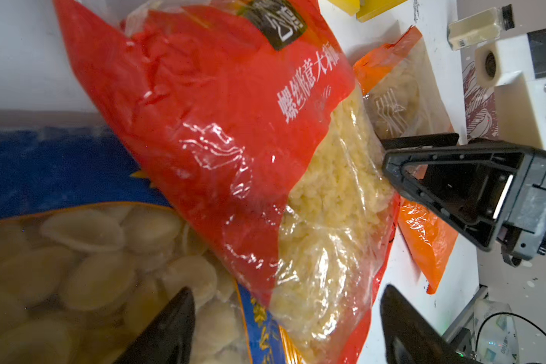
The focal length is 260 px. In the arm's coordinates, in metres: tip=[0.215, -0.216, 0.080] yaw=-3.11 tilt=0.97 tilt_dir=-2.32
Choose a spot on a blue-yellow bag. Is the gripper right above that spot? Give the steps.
Blue-yellow bag: pixel (21, 172)
Where the gripper would land: (257, 284)
Offset right in the picture: about -0.074 m
Offset up in the picture: about 0.041 m
Picture right, in the arm's axes = (cos(yaw), sin(yaw)) = (cos(-3.11), sin(-3.11)) = (-1.000, -0.032)
Picture up, in the arm's axes = (-sin(yaw), cos(yaw)) = (0.032, -1.000)
Move = offset right * picture right + offset up * picture up = -0.074 * (-1.000, -0.032) + 0.041 * (0.032, -1.000) = (0.075, -0.039) m
Target = tip + move = (0.215, -0.216) + (0.075, -0.039) = (0.290, -0.255) m
Length of the move = sqrt(0.075^2 + (-0.039)^2) = 0.085 m
Lined up (within 0.02 m)? 0.085 >= 0.02, so no
